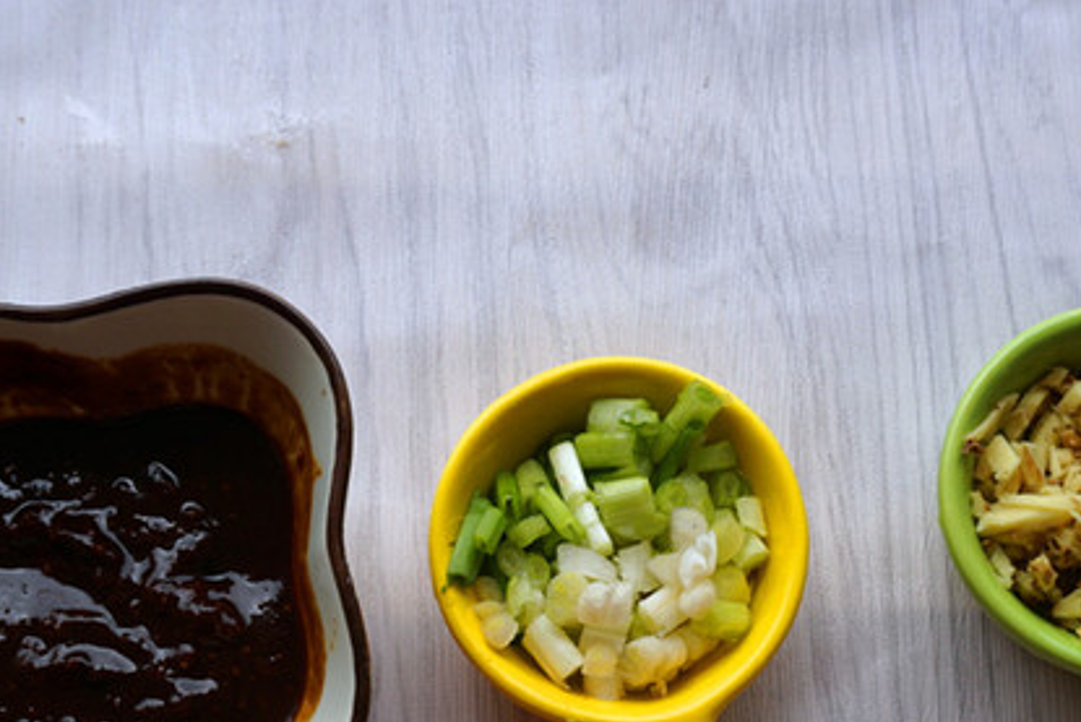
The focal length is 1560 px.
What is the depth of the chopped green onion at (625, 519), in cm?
31.5
